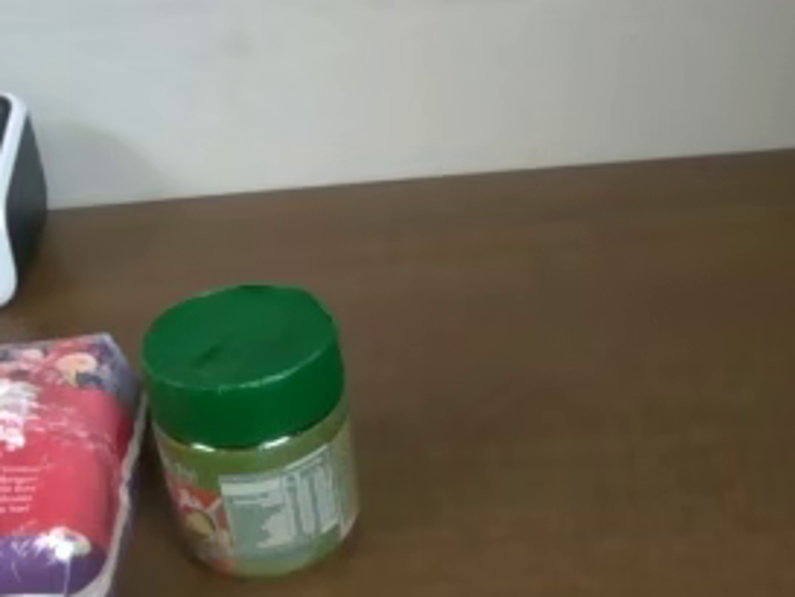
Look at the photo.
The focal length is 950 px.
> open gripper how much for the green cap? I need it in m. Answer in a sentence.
The green cap is roughly 0.060 metres across.
